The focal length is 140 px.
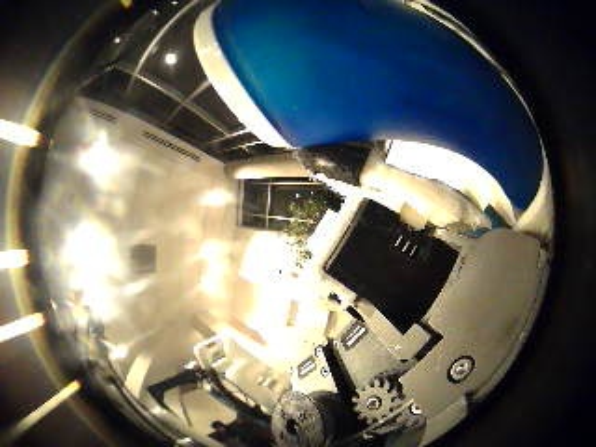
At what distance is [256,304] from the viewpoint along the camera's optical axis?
3.604 meters

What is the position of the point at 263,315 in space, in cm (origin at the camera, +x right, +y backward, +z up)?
(-95.2, -346.7, -276.9)

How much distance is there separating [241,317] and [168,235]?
316.3 centimetres

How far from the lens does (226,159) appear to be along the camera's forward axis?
143.05 inches

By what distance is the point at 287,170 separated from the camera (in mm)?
2946

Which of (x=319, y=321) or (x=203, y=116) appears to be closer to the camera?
(x=203, y=116)

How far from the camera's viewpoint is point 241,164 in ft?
10.881

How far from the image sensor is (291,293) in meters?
3.346

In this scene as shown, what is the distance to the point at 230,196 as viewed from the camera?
12.972ft

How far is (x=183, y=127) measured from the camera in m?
2.248

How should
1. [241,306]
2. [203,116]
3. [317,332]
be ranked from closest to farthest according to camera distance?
[203,116]
[317,332]
[241,306]

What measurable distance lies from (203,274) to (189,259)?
2.042 ft

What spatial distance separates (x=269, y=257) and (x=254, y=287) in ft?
3.413

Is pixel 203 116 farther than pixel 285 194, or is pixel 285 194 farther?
pixel 285 194

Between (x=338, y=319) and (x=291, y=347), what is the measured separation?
159.4 centimetres

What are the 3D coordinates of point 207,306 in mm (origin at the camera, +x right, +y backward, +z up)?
(-2565, -3195, -2525)

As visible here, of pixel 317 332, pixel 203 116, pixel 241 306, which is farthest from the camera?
pixel 241 306

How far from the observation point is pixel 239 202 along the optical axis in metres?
4.260

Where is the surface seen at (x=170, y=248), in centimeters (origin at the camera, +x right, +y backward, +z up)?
(-286.2, -245.7, -68.0)

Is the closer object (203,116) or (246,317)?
(203,116)

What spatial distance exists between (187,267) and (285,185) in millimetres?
3456

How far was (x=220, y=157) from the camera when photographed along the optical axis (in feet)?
11.506

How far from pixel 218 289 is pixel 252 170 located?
3.528 meters
